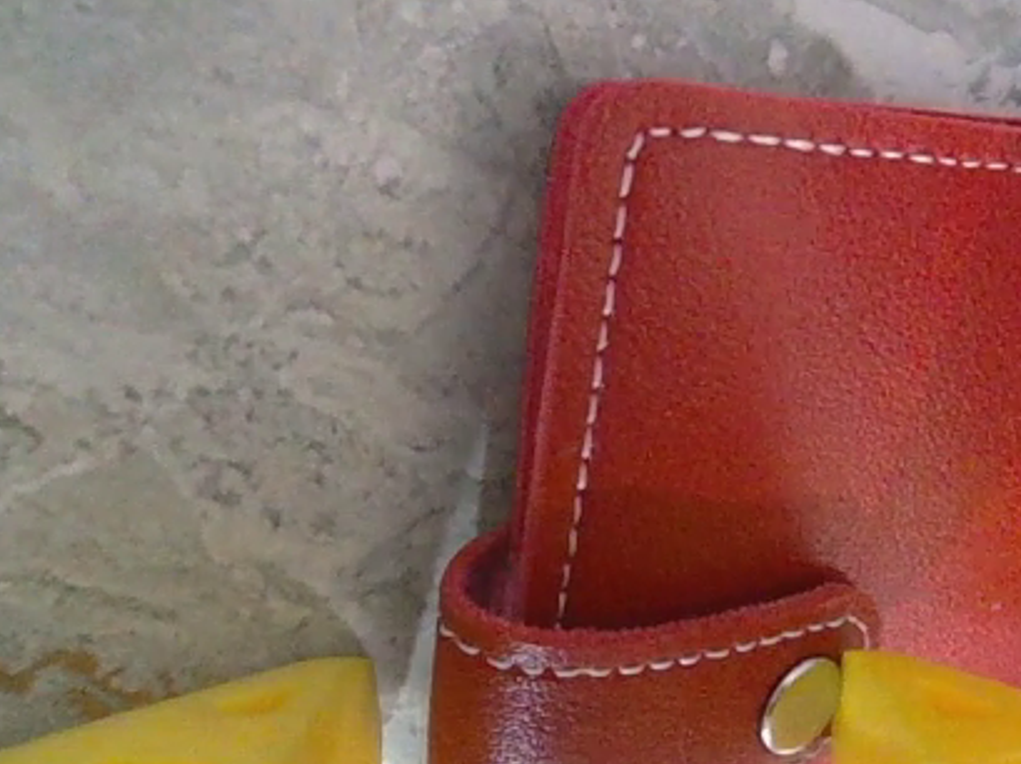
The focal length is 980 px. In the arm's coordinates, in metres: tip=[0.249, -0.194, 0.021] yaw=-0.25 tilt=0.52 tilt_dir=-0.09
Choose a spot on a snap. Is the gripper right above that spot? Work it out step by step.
Snap: pixel (797, 705)
Spot straight below the gripper: (602, 707)
Offset right in the image ≈ 0.014 m
Offset up in the image ≈ 0.002 m
Image right, in the arm's axes = (cos(yaw), sin(yaw)) = (cos(-0.25), sin(-0.25)) = (0.969, -0.247)
Image up, in the arm's axes = (-sin(yaw), cos(yaw)) = (0.247, 0.969)
Move = offset right * image right + offset up * image up = 0.014 * (0.969, -0.247) + 0.002 * (0.247, 0.969) = (0.014, -0.002) m
Target = tip + move = (0.249, -0.194) + (0.014, -0.002) = (0.263, -0.196) m
Length of the move = sqrt(0.014^2 + (-0.002)^2) = 0.014 m
Lined up (within 0.02 m)? 0.014 < 0.02, so yes
